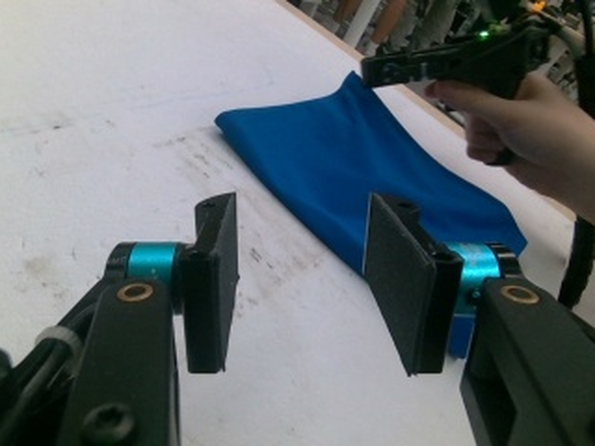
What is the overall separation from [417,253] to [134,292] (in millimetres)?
56

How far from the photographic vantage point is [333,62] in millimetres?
511

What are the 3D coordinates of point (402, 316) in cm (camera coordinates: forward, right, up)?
(9.1, 2.3, -2.1)

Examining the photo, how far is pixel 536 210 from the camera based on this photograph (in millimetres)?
455

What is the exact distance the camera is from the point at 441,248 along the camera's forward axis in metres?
0.084

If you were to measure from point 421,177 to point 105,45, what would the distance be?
0.948ft

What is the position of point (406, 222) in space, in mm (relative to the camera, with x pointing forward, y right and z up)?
(95, 25, 0)

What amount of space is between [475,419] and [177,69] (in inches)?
13.01

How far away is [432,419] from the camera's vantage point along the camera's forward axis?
204mm

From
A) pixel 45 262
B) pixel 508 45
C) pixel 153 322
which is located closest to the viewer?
pixel 153 322

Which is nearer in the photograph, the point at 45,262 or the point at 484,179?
the point at 45,262

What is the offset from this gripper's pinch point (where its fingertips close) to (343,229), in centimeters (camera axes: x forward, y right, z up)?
(15.4, 2.8, 0.3)

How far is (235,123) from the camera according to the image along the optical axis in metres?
0.282

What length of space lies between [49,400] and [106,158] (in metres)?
0.195

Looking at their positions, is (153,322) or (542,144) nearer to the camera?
(153,322)

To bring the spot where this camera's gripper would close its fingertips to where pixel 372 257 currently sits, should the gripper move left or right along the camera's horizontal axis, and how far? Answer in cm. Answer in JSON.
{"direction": "right", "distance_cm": 2.0}

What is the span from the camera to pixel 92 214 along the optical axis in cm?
19.6

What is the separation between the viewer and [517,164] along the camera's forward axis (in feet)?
1.145

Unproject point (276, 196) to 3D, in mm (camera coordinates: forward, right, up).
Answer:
(269, -15, 18)

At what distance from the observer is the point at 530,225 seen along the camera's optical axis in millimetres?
421

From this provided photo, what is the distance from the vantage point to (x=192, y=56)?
14.13 inches

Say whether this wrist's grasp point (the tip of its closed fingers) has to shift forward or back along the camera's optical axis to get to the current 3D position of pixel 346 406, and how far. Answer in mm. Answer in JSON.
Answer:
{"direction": "forward", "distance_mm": 73}

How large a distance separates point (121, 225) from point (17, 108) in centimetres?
10.3

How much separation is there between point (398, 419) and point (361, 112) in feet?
0.874

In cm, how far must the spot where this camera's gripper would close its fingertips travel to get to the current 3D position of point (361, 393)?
11.4

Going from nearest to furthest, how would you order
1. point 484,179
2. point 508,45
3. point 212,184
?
1. point 212,184
2. point 508,45
3. point 484,179
